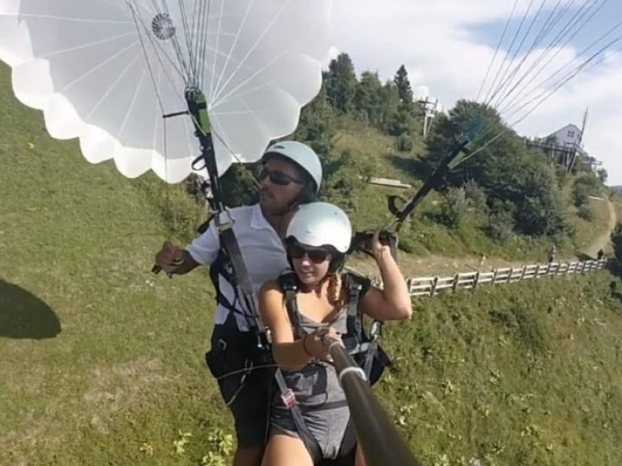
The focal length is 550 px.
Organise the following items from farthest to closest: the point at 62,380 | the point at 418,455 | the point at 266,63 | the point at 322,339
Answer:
the point at 418,455, the point at 62,380, the point at 266,63, the point at 322,339

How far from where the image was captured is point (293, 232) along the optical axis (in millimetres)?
3035

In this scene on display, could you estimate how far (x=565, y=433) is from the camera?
629 inches

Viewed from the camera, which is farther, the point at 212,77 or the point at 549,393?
the point at 549,393

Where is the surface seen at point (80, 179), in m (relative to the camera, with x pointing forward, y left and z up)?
(17.57, 7.23, 1.66)

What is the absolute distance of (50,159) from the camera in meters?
18.3

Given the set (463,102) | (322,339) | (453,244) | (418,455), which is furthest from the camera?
(463,102)

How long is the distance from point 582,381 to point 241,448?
61.5 ft

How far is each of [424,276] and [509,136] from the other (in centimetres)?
1455

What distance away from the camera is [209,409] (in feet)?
35.5

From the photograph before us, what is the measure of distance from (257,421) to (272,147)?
1878mm

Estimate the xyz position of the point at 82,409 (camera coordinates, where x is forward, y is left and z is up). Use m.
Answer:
(9.75, 4.03, -3.12)

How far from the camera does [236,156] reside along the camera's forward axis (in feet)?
21.3

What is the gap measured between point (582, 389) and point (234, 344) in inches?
731

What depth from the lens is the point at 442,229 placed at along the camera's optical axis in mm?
26765

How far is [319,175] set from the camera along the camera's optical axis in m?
3.95

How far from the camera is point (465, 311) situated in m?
19.0

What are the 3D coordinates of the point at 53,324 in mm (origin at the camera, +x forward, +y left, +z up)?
(11354, 5261, -1879)

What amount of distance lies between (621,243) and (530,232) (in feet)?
25.7

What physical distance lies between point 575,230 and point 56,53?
3684cm

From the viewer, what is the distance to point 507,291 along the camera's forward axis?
2177cm

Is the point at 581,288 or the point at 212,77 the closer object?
the point at 212,77
